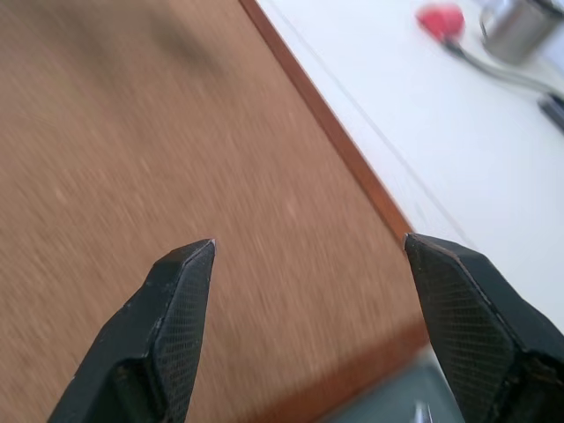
Operator: Could you work out the distance between the spot at 86,155 and the spot at 301,368 in inches? Return JSON.
Robot: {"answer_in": 7.0}
Operator: Is it more than 4 inches from the camera to the spot at 172,363? Return JSON.
Robot: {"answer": false}
Operator: Need depth of the spot at 516,330 from the camera. Give it in inches. Return JSON.
Robot: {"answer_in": 2.3}
Operator: In this image, which is closer: the spot at 86,155 or the spot at 301,368? Return JSON.
Robot: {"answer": "spot at 301,368"}
Operator: Checking: how far is the spot at 85,18 from my camera right now in inches? Return JSON.
Robot: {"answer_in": 11.0}
Operator: The spot at 35,283 and the spot at 344,230: which of them is farther from the lens? Return JSON.
Robot: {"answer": "spot at 344,230"}
Operator: Work out how far the spot at 344,230 is from the spot at 35,283. Give it in inches. Return JSON.
Robot: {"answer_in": 7.1}
Operator: Distance from the spot at 516,330 to the spot at 85,18 in inches? Return JSON.
Robot: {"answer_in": 13.6}
